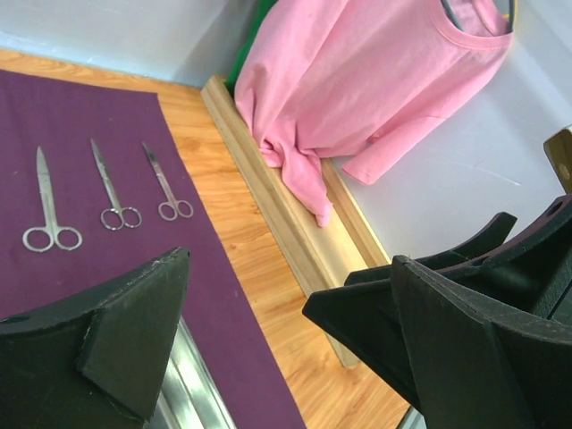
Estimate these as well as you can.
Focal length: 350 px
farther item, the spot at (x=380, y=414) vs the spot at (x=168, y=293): The spot at (x=380, y=414).
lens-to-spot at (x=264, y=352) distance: 46.7cm.
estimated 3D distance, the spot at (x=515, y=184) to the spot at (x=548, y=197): 5.1cm.
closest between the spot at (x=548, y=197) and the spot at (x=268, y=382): The spot at (x=268, y=382).
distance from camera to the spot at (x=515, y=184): 58.2cm.
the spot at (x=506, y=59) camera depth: 56.0cm.
